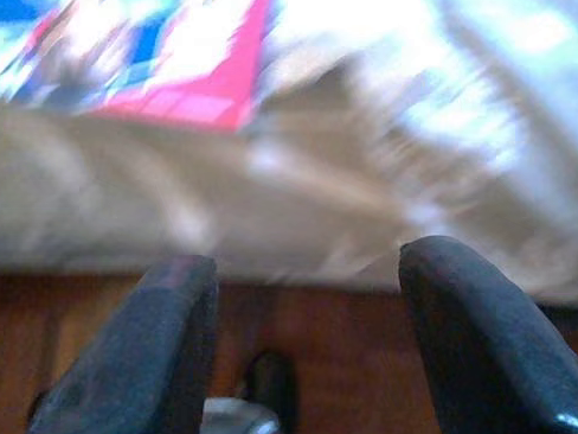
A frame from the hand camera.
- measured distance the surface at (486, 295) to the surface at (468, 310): 0.3 centimetres
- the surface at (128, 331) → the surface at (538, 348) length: 5.4 centimetres
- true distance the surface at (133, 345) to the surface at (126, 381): 0.6 centimetres
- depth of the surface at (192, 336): 7.4 centimetres
